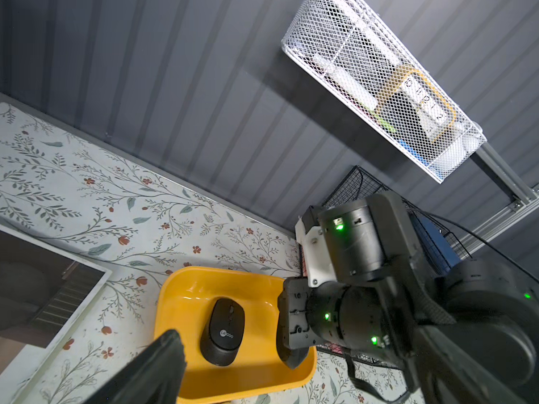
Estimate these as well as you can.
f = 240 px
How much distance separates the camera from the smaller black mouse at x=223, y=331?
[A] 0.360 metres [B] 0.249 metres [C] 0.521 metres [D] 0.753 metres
[A]
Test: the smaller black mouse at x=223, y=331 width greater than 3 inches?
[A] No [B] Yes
[A]
